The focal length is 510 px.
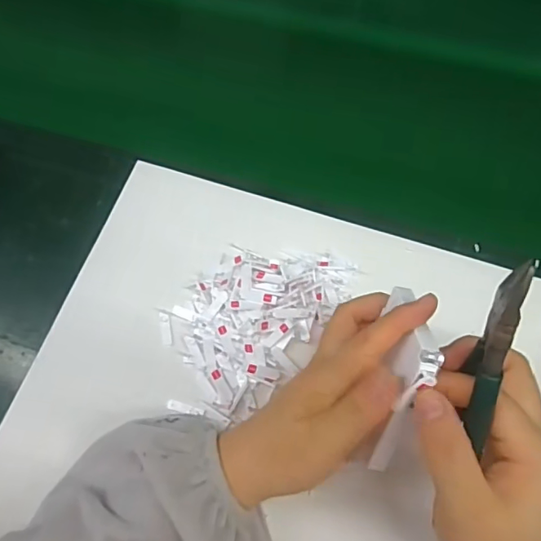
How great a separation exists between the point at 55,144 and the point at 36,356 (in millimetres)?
186

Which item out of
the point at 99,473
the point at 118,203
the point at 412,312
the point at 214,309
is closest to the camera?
the point at 412,312

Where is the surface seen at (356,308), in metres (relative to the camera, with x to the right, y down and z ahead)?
(0.054, 0.023, 0.319)

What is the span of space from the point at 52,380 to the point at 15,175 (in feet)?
0.59

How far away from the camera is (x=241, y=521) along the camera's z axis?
0.29m

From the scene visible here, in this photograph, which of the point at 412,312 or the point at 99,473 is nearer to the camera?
the point at 412,312

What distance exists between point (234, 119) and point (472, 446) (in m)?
0.68

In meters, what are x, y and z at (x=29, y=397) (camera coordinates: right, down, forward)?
(-0.180, 0.094, 0.381)

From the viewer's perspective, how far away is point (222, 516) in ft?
0.93

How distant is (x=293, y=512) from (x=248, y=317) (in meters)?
0.13

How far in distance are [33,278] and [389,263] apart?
0.925 ft

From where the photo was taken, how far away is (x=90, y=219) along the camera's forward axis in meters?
0.42

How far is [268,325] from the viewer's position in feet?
1.23

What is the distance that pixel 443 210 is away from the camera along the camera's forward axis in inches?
29.60

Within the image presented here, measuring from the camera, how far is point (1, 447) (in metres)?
0.37

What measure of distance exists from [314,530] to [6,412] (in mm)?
233

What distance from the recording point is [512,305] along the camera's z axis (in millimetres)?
226

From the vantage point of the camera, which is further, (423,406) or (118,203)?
(118,203)

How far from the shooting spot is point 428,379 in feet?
0.83

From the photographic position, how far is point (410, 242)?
1.336 ft

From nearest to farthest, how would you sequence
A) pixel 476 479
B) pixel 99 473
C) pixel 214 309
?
pixel 476 479, pixel 99 473, pixel 214 309

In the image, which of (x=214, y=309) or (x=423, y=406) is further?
(x=214, y=309)

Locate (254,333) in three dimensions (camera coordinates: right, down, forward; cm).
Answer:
(-1.1, 4.5, 37.3)
